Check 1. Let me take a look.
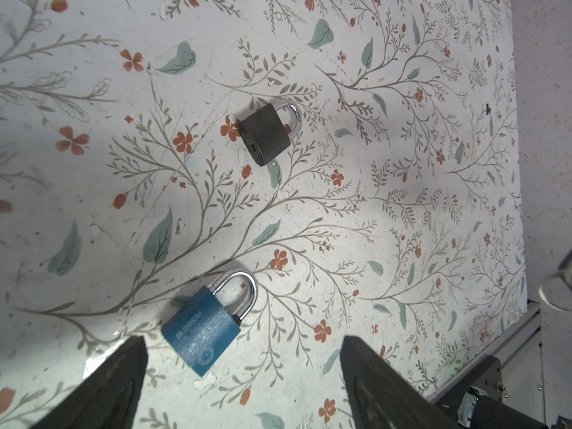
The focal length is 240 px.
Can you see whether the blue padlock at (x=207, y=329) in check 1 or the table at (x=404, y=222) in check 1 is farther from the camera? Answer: the table
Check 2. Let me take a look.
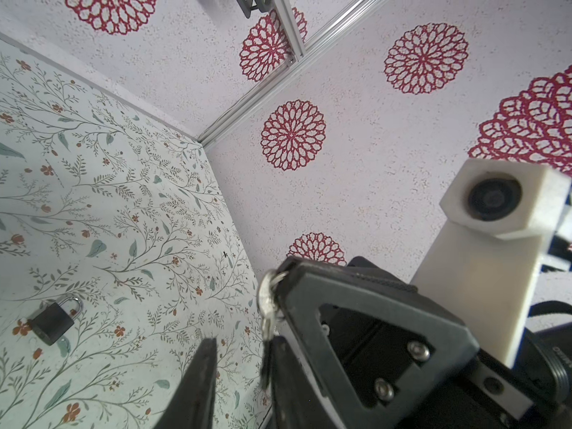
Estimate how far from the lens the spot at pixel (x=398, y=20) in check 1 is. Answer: approx. 28.2 cm
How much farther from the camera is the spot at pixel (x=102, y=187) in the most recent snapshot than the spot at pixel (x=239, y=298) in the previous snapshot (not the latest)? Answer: 19.6 cm
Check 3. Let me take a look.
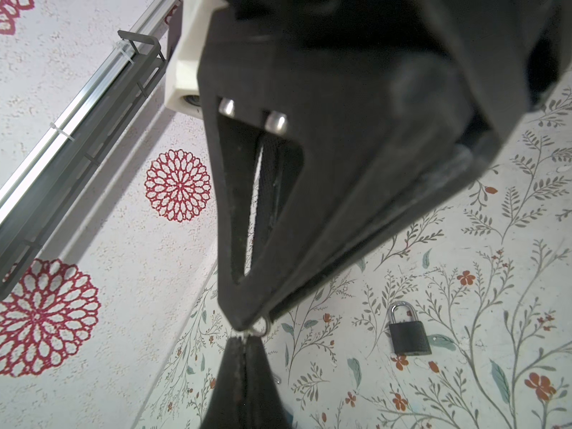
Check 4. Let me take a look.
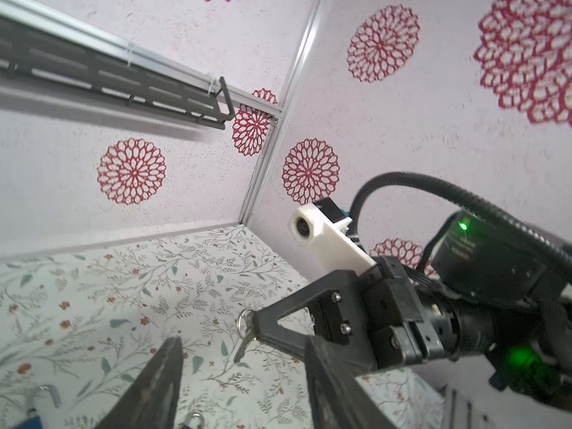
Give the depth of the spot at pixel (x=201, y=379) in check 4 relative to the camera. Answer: approx. 39.1 cm
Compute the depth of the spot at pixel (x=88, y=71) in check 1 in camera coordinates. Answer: approx. 11.1 cm
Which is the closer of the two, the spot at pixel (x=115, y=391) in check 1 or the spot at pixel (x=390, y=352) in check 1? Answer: the spot at pixel (x=115, y=391) in check 1
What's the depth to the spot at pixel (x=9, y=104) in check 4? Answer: approx. 32.8 cm
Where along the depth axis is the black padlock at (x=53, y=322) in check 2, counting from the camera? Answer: approx. 22.1 cm
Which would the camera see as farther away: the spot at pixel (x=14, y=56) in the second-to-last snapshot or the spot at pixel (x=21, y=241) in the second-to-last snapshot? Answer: the spot at pixel (x=14, y=56) in the second-to-last snapshot
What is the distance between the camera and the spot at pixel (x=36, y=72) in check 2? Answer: approx. 33.8 cm
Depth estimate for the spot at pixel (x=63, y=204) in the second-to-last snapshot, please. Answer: approx. 33.1 cm
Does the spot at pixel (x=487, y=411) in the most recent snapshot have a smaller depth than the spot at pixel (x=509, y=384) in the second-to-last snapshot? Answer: no
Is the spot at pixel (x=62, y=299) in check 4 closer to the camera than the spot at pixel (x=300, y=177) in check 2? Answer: yes
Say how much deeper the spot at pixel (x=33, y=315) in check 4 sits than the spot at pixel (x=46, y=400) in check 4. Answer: approx. 6.7 cm
